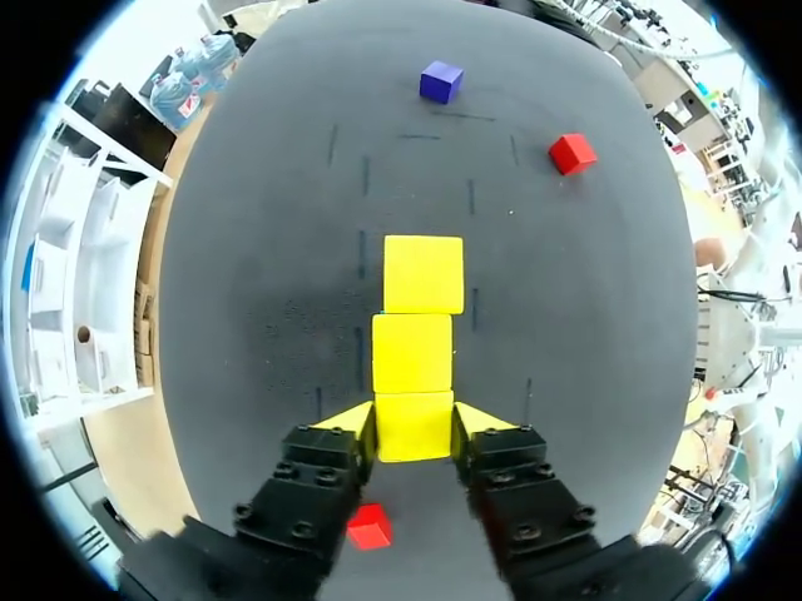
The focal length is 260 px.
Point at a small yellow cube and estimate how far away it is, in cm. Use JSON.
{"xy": [414, 357], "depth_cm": 10.0}
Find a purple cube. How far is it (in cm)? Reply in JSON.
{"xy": [441, 80], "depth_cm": 16.9}
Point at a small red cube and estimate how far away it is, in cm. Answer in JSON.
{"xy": [572, 153], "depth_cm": 17.4}
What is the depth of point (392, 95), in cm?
19.6
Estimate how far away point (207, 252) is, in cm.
17.9
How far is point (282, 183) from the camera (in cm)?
18.6
